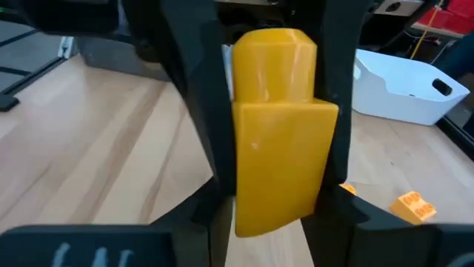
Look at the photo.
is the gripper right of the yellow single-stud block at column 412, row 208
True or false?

false

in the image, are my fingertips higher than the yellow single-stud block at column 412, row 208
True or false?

true

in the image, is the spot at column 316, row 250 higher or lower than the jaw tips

lower

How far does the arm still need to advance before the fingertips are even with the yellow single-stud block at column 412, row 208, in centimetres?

around 12 cm

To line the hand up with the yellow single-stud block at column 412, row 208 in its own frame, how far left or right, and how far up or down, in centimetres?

right by 18 cm, then down by 11 cm

